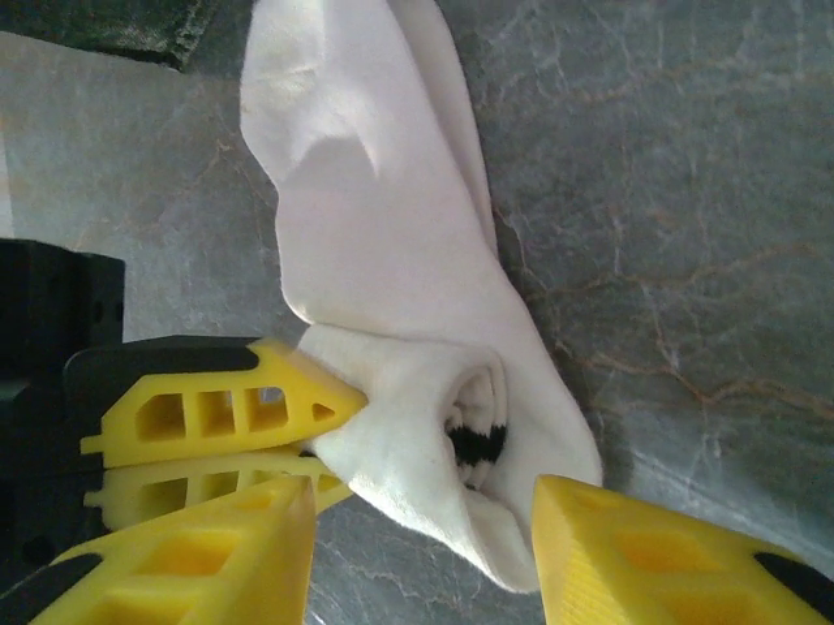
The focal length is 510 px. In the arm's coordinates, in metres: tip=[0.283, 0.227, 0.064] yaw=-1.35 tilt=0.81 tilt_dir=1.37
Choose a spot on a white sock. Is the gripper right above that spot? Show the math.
White sock: at (378, 222)
Spot straight below the gripper: (540, 436)
Error right in the image ~ -0.051 m
Error up in the image ~ 0.050 m
Image right, in the arm's axes = (cos(yaw), sin(yaw)) = (cos(-1.35), sin(-1.35)) = (0.219, -0.976)
Image up, in the arm's axes = (-sin(yaw), cos(yaw)) = (0.976, 0.219)
Move = error right * image right + error up * image up = -0.051 * (0.219, -0.976) + 0.050 * (0.976, 0.219) = (0.038, 0.061) m
Goal = tip + move = (0.283, 0.227) + (0.038, 0.061) = (0.321, 0.288) m
Length of the move = sqrt(0.038**2 + 0.061**2) = 0.072 m
Lined up (within 0.02 m)? 0.072 >= 0.02, so no
